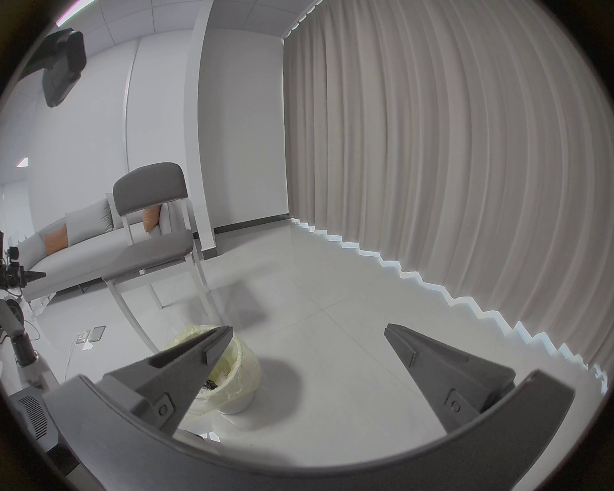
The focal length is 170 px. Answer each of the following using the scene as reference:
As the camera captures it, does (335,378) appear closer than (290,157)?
Yes

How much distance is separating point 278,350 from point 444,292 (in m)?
1.02

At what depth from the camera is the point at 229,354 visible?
41.6cm

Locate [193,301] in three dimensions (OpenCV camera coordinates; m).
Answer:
(-0.702, 0.344, 0.878)

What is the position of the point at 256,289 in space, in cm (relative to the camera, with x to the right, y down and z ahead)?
(-31.7, 27.4, 100.6)

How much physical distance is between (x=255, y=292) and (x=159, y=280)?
89.7 cm

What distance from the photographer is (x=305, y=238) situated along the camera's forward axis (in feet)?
5.90

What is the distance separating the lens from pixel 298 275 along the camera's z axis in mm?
1135

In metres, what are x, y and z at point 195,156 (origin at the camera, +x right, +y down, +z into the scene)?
(-0.895, -0.718, 1.076)

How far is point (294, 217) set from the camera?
7.830 ft

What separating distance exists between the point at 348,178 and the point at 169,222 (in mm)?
1506

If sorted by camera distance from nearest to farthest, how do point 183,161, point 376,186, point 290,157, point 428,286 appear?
point 428,286
point 376,186
point 183,161
point 290,157

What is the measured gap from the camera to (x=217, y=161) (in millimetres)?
1747

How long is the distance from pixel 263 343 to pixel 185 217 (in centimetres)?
75.6

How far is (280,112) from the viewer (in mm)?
1922

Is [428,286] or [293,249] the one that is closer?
[428,286]

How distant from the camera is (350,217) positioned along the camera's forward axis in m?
1.45

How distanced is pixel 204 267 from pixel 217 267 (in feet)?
0.42

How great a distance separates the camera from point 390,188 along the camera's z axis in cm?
102.8

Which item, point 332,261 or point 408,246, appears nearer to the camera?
point 408,246

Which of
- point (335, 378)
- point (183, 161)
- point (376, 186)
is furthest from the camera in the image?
point (183, 161)

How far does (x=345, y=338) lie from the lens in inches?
25.89

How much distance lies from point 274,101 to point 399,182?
207.3 cm
